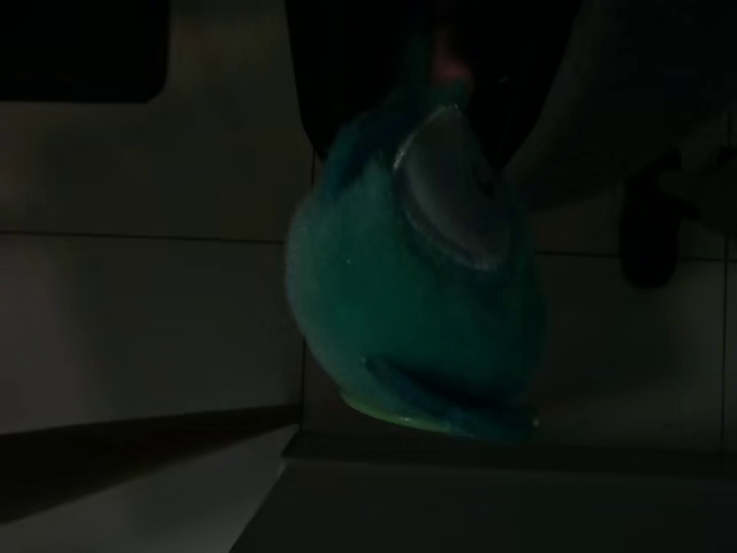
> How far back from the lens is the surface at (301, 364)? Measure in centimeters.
Close to 63.1cm.
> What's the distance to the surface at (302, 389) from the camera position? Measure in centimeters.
The depth is 63.0cm.
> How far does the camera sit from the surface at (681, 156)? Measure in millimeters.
Roughly 620mm from the viewpoint.
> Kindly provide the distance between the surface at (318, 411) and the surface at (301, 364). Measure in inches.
About 2.7in.
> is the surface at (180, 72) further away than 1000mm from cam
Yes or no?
No
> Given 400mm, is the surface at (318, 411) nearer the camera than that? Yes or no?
No
